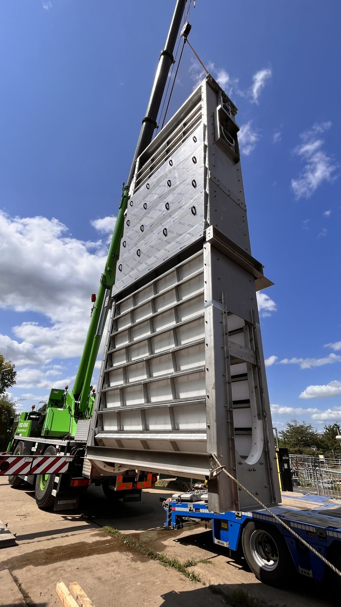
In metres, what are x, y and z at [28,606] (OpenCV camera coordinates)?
(-1.56, 3.33, 3.33)

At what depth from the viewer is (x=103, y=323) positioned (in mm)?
9245

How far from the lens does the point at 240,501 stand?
2.81 m

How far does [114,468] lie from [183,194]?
4.66 meters

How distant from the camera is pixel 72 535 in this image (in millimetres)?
5732

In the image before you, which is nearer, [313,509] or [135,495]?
[313,509]

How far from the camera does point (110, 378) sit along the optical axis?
5.10m

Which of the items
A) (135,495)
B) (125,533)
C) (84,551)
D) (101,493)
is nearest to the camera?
(84,551)

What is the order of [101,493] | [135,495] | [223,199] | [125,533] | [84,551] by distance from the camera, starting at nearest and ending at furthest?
[223,199], [84,551], [125,533], [135,495], [101,493]

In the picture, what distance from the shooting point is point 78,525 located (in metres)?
6.42

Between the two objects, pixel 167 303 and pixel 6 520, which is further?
pixel 6 520

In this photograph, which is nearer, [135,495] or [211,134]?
[211,134]

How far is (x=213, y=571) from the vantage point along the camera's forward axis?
172 inches

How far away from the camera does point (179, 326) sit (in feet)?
12.2

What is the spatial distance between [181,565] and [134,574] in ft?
2.40

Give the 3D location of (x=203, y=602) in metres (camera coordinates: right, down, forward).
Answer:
(0.38, 3.44, 3.45)

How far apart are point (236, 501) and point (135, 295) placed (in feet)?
10.4

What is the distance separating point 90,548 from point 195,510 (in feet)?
6.16

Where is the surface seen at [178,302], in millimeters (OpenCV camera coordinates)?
(107, -20, 3790)

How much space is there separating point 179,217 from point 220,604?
473 cm

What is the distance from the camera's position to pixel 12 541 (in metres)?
5.13

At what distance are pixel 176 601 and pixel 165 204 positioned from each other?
201 inches

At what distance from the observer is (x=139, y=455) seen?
3.76m
